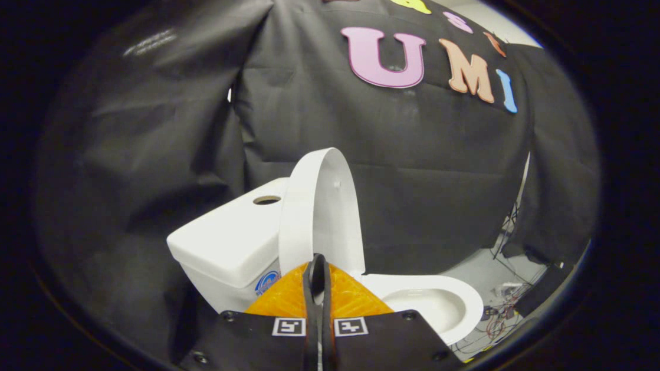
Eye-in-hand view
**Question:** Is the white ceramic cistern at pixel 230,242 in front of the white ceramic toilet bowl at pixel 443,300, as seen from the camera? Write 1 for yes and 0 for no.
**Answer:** 1

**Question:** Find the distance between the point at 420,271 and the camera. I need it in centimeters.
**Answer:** roughly 80.2 cm

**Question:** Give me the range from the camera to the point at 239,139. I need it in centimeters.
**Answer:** roughly 52.7 cm

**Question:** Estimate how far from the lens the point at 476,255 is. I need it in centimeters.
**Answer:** roughly 101.8 cm

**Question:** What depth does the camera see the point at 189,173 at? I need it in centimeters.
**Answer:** roughly 29.6 cm

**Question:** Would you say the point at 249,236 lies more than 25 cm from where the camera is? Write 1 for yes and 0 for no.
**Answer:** 0

